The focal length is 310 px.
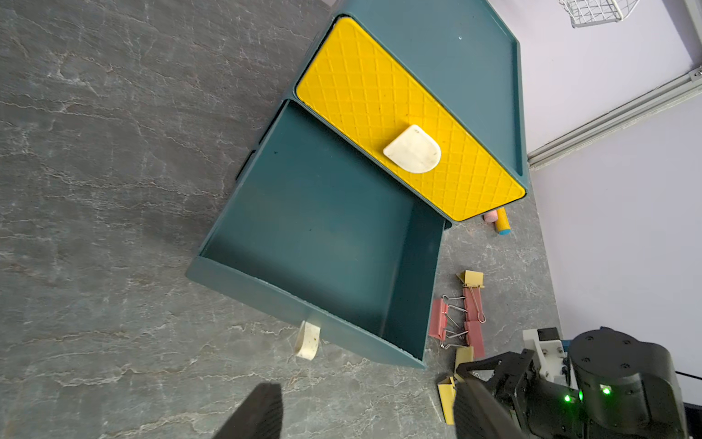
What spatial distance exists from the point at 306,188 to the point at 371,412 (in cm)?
24.8

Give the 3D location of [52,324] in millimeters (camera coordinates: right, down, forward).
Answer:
(-216, 72, 231)

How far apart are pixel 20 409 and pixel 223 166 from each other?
229 mm

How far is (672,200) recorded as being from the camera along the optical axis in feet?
2.03

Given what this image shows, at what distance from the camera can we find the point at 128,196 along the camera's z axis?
0.924 feet

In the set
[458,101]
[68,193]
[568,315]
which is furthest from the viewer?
[568,315]

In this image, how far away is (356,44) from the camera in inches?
7.10

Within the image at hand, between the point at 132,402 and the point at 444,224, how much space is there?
293mm

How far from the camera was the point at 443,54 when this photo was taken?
0.22 m

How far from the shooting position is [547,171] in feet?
2.74

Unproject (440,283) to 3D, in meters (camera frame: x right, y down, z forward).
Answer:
(0.143, 0.095, 0.480)

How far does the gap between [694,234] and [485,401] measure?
817mm

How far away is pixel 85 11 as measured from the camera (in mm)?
309

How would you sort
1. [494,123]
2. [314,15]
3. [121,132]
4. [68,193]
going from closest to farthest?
1. [494,123]
2. [68,193]
3. [121,132]
4. [314,15]

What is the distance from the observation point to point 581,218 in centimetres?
73.8

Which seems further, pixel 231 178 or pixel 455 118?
pixel 231 178

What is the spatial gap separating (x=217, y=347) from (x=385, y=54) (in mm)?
266

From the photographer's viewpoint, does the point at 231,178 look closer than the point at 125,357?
No

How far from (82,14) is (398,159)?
1.096 feet

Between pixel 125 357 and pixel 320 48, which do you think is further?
pixel 125 357

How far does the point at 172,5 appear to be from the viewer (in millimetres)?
364

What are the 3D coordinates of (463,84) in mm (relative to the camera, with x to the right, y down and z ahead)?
(84, -93, 225)

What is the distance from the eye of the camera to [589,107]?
0.73 m
